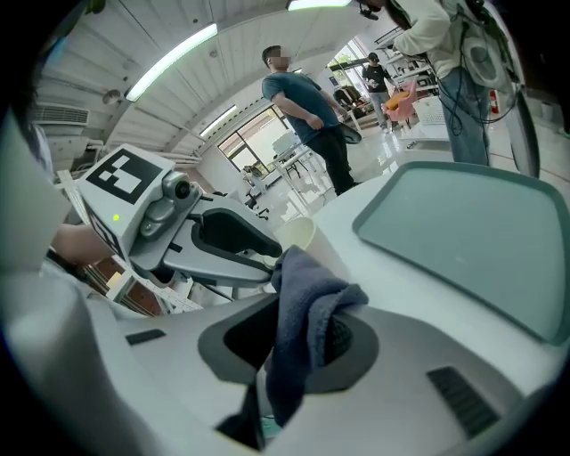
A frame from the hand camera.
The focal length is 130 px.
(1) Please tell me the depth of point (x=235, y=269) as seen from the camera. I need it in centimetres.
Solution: Around 10.8 centimetres.
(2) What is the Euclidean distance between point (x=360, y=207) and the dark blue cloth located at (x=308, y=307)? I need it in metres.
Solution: My estimate is 0.256 metres.
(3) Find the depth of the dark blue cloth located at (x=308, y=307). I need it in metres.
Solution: Close to 0.076 metres.
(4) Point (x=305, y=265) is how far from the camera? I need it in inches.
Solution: Roughly 4.2 inches.
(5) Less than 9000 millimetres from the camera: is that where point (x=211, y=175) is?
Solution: yes
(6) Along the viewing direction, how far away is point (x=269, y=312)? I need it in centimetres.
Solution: I'd estimate 8.0 centimetres.
